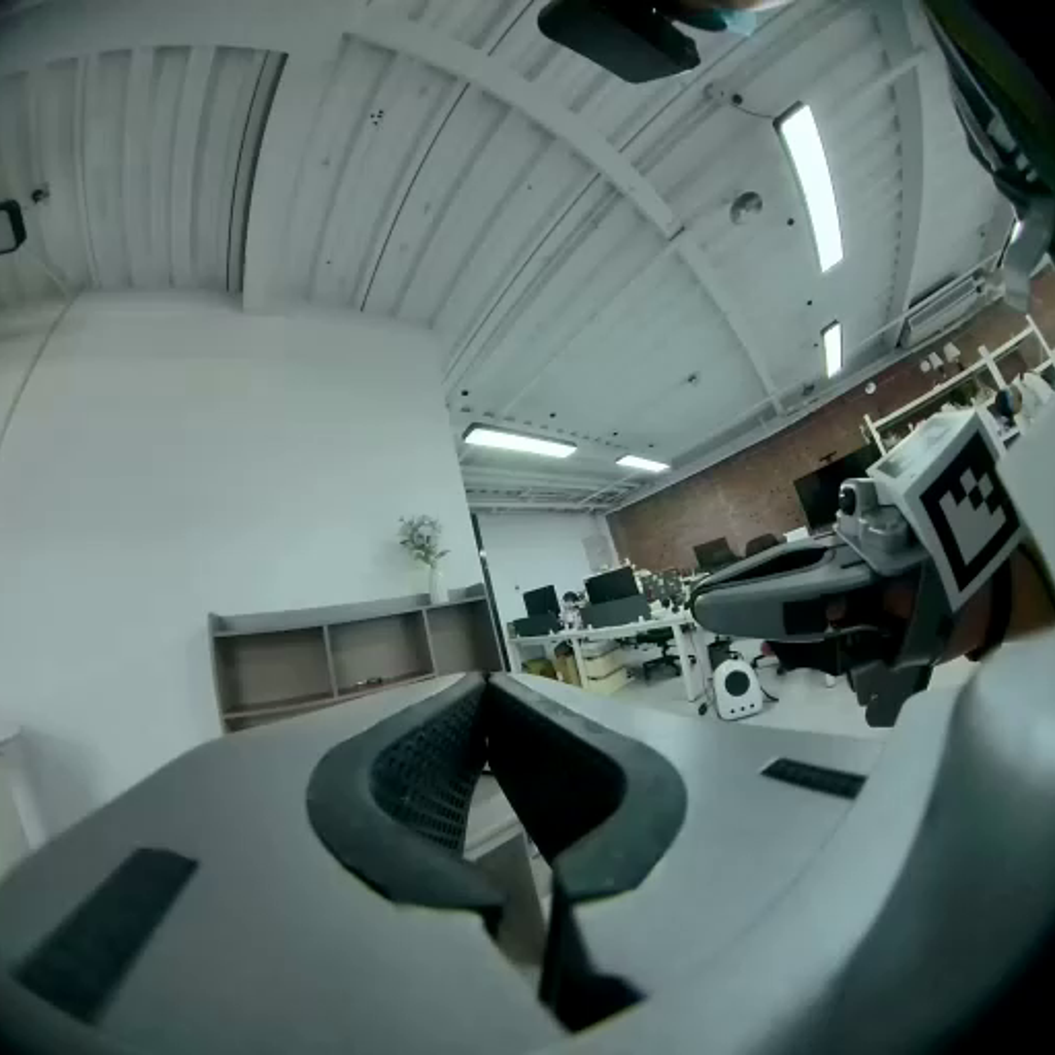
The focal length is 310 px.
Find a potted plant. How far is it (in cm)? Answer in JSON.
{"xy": [421, 532], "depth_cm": 105.2}
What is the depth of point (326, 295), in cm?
134.5
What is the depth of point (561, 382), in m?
2.60
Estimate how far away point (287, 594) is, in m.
0.91
